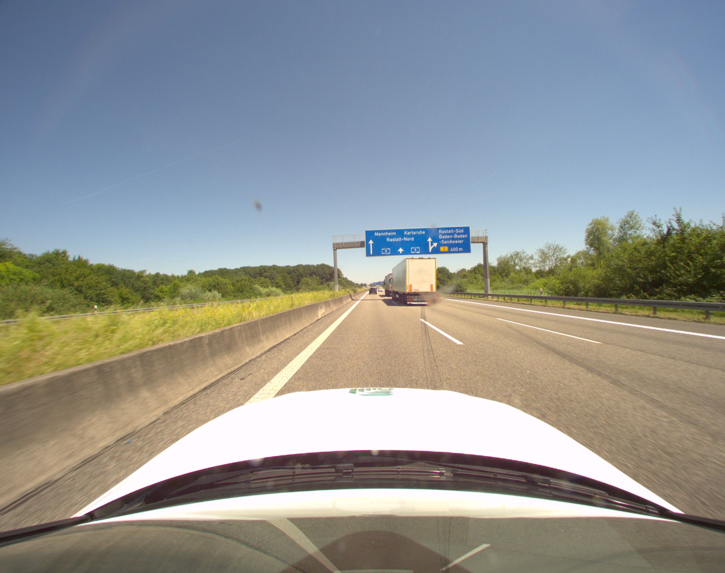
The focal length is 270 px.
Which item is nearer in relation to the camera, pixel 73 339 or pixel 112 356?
pixel 112 356

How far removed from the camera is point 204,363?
14.8 feet

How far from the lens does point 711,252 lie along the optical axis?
1493 cm

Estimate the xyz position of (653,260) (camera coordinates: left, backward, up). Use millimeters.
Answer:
(-18012, -17108, 1554)

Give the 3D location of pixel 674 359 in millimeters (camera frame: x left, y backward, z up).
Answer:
(-6204, -5485, -1498)

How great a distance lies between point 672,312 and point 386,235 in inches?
1024

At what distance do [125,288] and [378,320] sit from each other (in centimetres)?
6446

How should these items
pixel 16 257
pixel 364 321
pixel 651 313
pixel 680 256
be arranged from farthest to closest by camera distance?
pixel 16 257
pixel 680 256
pixel 651 313
pixel 364 321

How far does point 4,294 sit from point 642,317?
1705 inches

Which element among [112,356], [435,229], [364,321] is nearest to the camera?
[112,356]

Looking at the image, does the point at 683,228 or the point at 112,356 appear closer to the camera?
the point at 112,356

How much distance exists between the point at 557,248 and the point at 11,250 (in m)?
96.6

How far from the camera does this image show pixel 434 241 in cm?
3460

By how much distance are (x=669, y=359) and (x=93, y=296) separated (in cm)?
5615

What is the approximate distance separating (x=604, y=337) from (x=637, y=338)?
79 centimetres

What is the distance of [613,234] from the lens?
4575 centimetres

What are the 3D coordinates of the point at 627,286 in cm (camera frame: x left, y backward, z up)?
(-1811, -1889, -8)

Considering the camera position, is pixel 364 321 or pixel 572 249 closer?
pixel 364 321

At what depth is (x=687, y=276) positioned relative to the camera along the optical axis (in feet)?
49.5

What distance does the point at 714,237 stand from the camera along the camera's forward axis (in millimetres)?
15100

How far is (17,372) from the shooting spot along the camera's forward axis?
2539 mm

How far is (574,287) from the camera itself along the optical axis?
24.2 meters

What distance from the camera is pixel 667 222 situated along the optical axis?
1646cm
